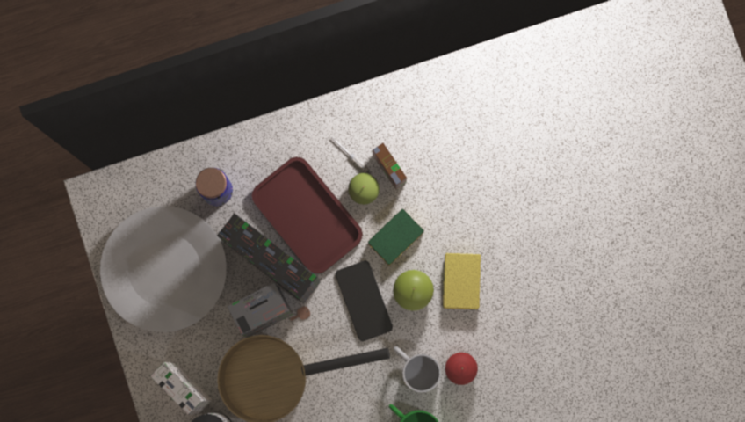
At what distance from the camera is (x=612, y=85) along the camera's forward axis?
318.0 cm

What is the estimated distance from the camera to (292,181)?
3.15 m

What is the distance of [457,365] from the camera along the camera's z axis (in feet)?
10.04

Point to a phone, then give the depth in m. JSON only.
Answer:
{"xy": [364, 301], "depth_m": 3.124}

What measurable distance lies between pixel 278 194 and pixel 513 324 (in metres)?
0.54

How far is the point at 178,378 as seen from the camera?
9.601 feet

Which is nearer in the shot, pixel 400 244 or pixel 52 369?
pixel 400 244

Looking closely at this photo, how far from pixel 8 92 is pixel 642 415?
6.151 ft

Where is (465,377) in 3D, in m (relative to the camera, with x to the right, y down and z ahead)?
(0.181, 0.325, 3.060)

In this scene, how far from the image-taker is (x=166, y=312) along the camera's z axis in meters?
3.12

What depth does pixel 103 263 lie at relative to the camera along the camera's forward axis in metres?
3.12

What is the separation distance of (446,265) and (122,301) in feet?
2.12

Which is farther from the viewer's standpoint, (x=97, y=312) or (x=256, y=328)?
(x=97, y=312)

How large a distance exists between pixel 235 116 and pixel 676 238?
1098mm

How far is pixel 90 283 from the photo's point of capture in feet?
13.05

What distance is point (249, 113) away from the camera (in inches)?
145.24

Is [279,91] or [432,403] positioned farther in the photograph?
[279,91]

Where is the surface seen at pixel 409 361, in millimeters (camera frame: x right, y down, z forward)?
(74, 299, 3115)
